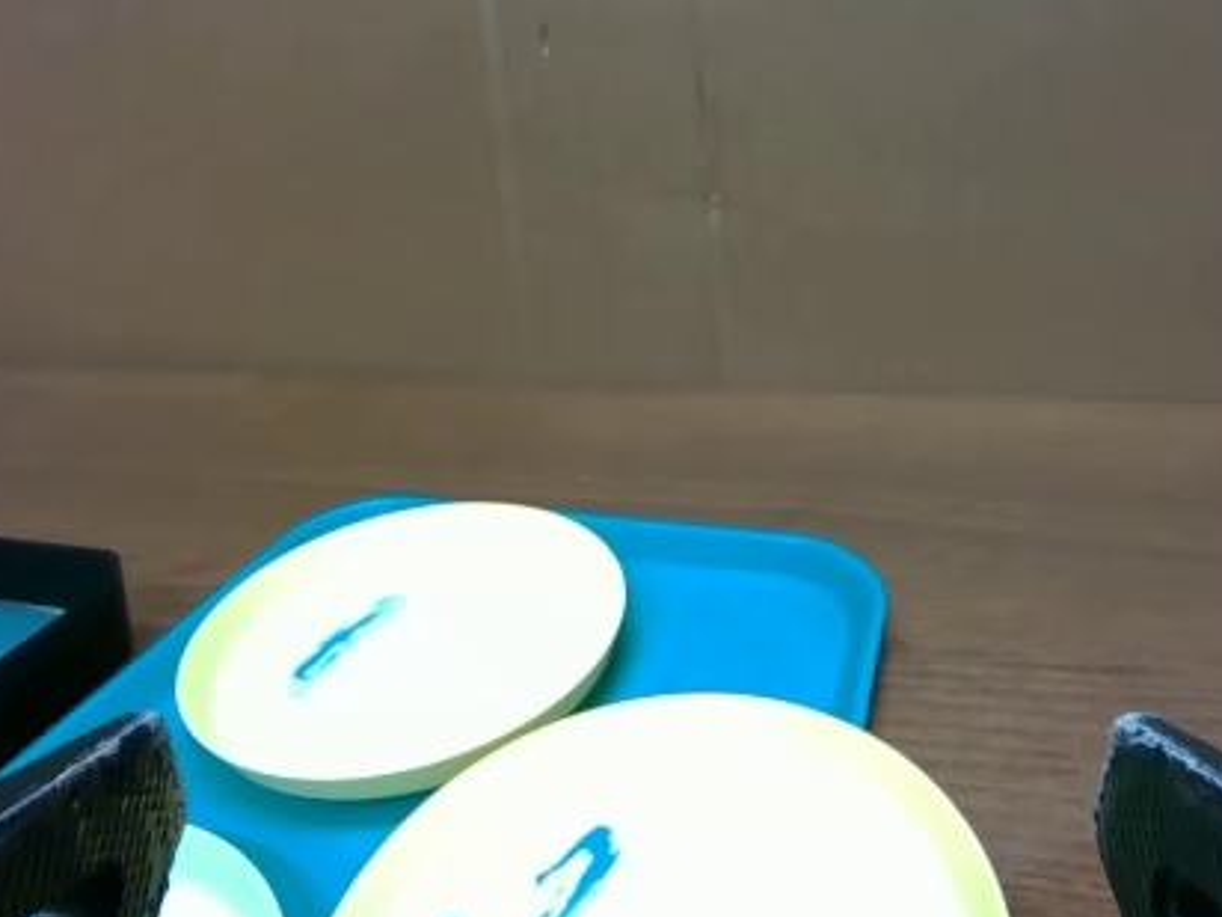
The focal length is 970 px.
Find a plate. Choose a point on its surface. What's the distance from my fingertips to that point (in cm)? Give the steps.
Where the fingertips would meet: pixel (633, 765), depth: about 9.5 cm
Plate: pixel (416, 636), depth: about 42.2 cm
Forward = object depth - fingertip depth = 42.2 - 9.5 = 32.7 cm
Right of the fingertips: about -9.6 cm
Down from the fingertips: about 6.4 cm
Total distance = sqrt(forward^2 + right^2 + down^2) = sqrt(32.7^2 + (-9.6)^2 + 6.4^2) = 34.7 cm
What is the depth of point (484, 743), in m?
0.342
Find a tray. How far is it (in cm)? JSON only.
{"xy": [757, 603], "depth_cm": 42.2}
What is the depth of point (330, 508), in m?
0.549
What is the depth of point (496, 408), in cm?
66.2
